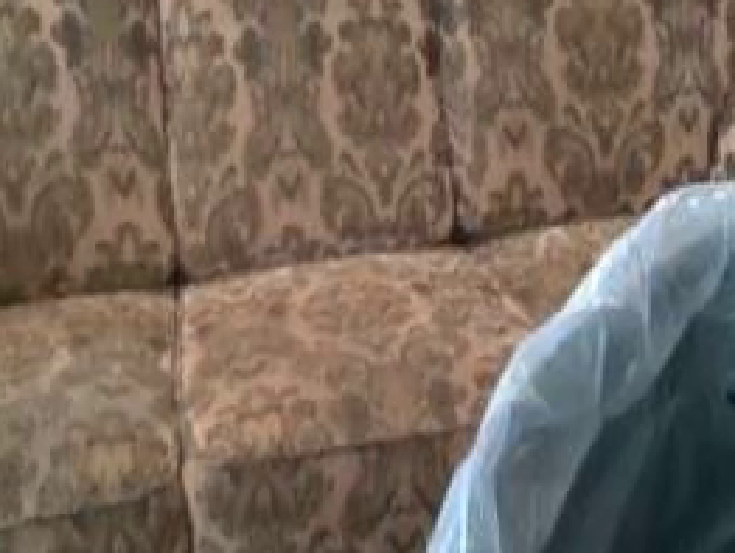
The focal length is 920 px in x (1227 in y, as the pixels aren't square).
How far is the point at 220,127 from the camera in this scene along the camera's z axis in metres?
1.70

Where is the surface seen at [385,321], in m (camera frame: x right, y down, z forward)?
(0.027, 0.053, 1.416)

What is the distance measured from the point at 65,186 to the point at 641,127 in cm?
109.3

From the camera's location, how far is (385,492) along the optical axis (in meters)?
1.20

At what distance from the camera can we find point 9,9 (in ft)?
5.30

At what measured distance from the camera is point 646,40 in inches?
71.23

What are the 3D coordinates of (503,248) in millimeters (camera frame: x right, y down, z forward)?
(260, -39, 1754)

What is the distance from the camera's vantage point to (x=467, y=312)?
1444 millimetres

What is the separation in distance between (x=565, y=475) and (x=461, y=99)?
5.119ft

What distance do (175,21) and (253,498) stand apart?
785 mm

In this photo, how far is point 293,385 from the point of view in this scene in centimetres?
126.4

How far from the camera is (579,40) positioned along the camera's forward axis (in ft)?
5.85

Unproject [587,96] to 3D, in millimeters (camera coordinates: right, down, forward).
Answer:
(428, -261, 1793)

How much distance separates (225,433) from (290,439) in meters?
0.09

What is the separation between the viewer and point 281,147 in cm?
171.7

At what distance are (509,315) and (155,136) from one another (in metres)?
0.69

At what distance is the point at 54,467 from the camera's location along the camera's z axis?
1158 millimetres

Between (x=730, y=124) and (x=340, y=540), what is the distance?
1120mm
